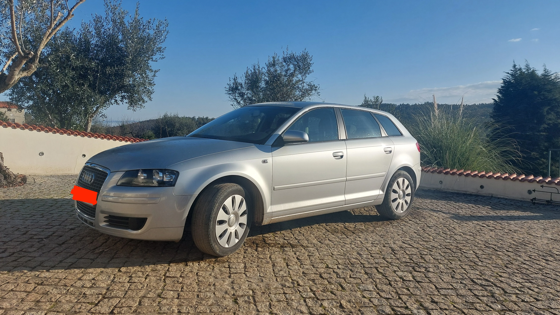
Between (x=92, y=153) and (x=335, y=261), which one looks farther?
(x=92, y=153)

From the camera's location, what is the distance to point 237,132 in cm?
458

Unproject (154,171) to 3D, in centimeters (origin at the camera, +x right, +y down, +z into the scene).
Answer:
(-117, 13, 349)

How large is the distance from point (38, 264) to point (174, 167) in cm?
154

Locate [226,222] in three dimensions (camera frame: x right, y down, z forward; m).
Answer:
(-0.54, 0.65, 3.73)

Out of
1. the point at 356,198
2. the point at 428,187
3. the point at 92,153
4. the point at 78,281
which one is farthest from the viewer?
the point at 92,153

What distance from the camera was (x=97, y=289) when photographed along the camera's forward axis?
9.86 feet

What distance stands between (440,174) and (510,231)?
175 inches

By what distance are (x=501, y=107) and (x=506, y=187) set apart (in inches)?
905

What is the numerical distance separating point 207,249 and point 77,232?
1.94 m

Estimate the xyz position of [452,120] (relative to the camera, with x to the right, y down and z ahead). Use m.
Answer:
(5.33, -1.16, 11.54)

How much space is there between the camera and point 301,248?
430 centimetres

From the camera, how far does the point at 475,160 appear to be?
1067 cm

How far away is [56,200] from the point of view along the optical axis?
6.60m

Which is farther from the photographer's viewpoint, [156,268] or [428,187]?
[428,187]

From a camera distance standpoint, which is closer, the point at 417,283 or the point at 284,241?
the point at 417,283

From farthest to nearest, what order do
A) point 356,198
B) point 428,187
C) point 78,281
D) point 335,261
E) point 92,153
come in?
point 92,153 → point 428,187 → point 356,198 → point 335,261 → point 78,281

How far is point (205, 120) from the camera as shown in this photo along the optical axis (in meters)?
41.3

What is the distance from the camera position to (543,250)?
15.5 feet

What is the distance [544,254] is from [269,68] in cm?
2161

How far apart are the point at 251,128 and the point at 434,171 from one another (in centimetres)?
715

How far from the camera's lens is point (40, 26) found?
14484 millimetres

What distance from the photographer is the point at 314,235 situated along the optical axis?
4844mm
